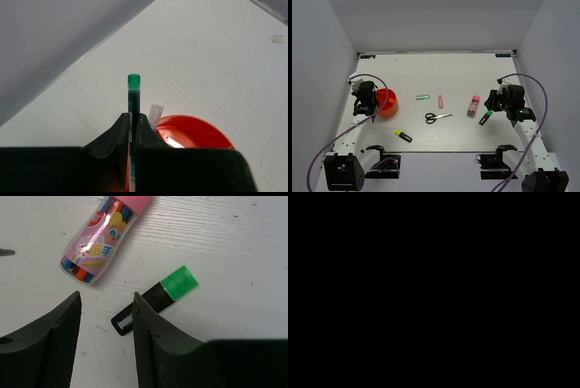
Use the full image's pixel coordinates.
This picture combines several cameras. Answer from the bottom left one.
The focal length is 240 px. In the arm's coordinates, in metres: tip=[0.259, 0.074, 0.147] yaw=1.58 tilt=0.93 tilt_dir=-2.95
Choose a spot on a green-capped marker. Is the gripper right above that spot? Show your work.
Green-capped marker: pixel (162, 294)
Where the gripper would land: (139, 286)
Error right in the image: about 0.027 m
Error up in the image: about -0.007 m
Image right, in the arm's axes = (cos(yaw), sin(yaw)) = (cos(1.58), sin(1.58)) = (-0.009, 1.000)
Image up, in the arm's axes = (-sin(yaw), cos(yaw)) = (-1.000, -0.009)
Move = error right * image right + error up * image up = 0.027 * (-0.009, 1.000) + (-0.007) * (-1.000, -0.009) = (0.007, 0.027) m
New position = tip + move = (0.259, 0.074) + (0.007, 0.027) = (0.266, 0.101) m
Length of the move = sqrt(0.007^2 + 0.027^2) = 0.028 m
Lined up (within 0.02 m)? 0.028 >= 0.02, so no
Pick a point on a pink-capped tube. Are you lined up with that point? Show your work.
Pink-capped tube: pixel (104, 239)
Where the gripper would land: (139, 286)
Error right in the image: about -0.031 m
Error up in the image: about 0.050 m
Image right, in the arm's axes = (cos(yaw), sin(yaw)) = (cos(1.58), sin(1.58)) = (-0.009, 1.000)
Image up, in the arm's axes = (-sin(yaw), cos(yaw)) = (-1.000, -0.009)
Move = error right * image right + error up * image up = -0.031 * (-0.009, 1.000) + 0.050 * (-1.000, -0.009) = (-0.050, -0.031) m
New position = tip + move = (0.259, 0.074) + (-0.050, -0.031) = (0.209, 0.043) m
Length of the move = sqrt((-0.050)^2 + (-0.031)^2) = 0.059 m
Lined up (within 0.02 m)? 0.059 >= 0.02, so no
